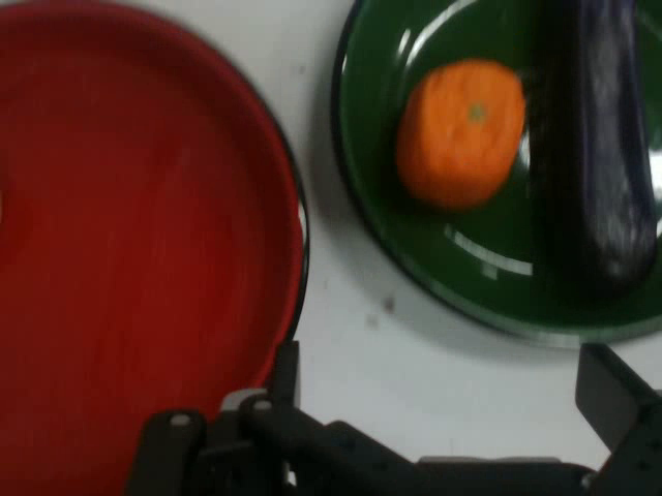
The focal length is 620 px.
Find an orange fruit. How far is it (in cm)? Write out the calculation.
Location: (457, 132)
Endpoints: (438, 208), (480, 59)
Span in the image = √((480 - 438)² + (208 - 59)²) = 155 px
Real span ≈ 7.0 cm
Distance = focal length × real span / span in the image = 620 × 7.0 / 155 = 28.0 cm
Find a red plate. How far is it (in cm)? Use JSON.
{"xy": [133, 259], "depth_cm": 31.6}
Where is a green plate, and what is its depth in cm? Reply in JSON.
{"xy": [384, 206], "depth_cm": 30.6}
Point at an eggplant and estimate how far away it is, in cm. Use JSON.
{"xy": [600, 155], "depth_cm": 28.7}
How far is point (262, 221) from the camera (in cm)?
31.0
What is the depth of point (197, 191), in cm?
31.7
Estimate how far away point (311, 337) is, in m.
0.313
